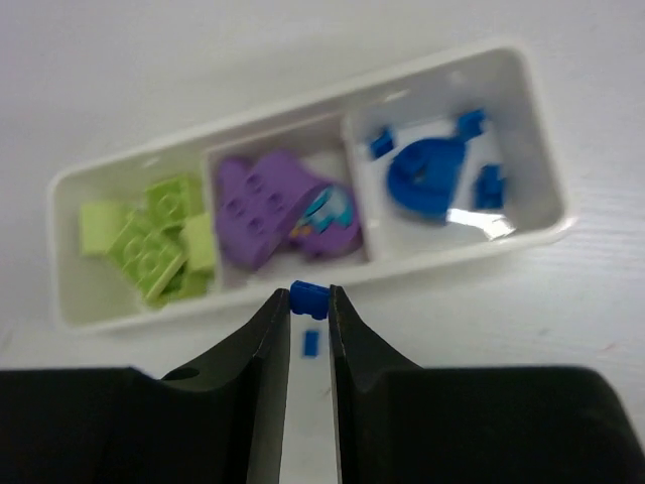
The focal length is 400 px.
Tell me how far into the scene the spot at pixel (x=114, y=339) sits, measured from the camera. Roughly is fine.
28 centimetres

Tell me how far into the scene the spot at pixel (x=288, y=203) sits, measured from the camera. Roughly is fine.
20 centimetres

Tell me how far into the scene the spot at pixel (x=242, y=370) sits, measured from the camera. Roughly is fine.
7 centimetres

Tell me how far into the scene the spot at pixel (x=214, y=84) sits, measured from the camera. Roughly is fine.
29 centimetres

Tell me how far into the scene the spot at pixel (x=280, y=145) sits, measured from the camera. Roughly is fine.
24 centimetres

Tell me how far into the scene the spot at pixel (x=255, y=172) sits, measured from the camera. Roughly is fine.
21 centimetres

